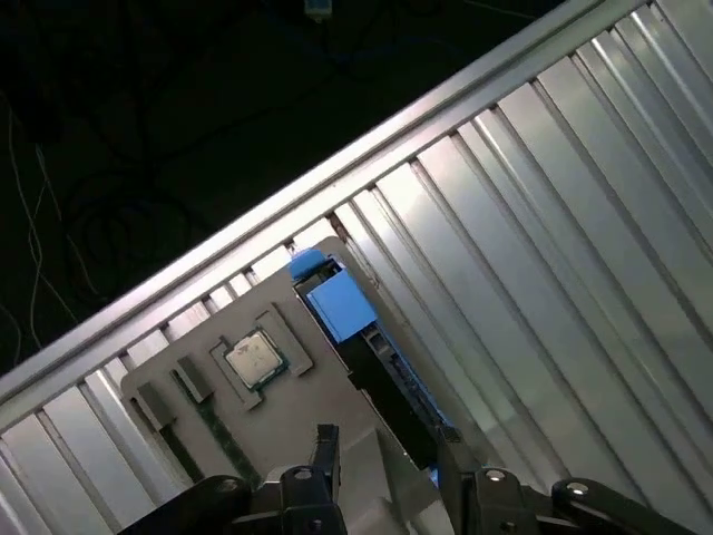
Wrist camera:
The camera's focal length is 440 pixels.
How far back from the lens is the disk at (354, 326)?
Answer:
19.1cm
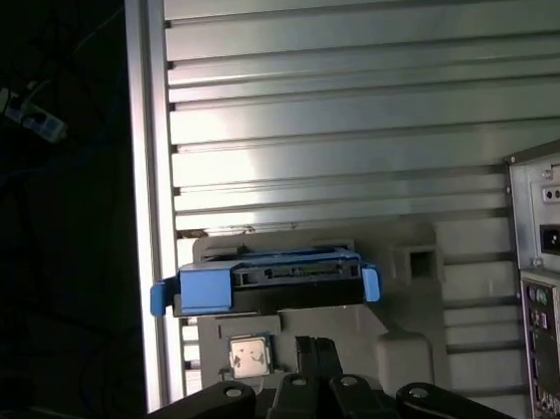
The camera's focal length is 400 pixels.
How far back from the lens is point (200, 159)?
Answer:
36.8cm
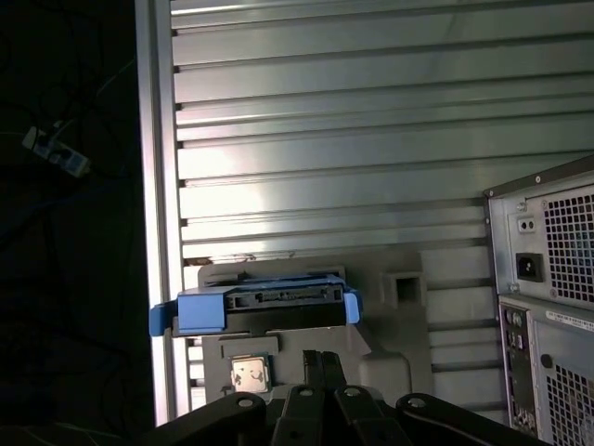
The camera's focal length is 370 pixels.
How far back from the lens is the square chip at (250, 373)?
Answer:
33.9cm
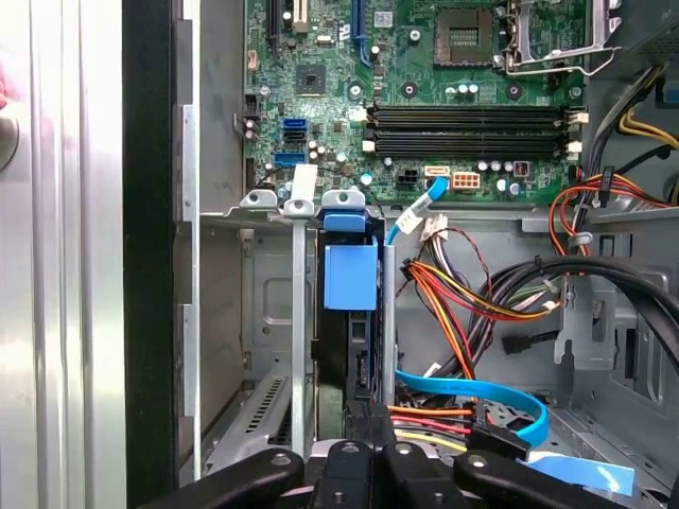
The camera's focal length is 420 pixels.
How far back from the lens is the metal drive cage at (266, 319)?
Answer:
32.5cm
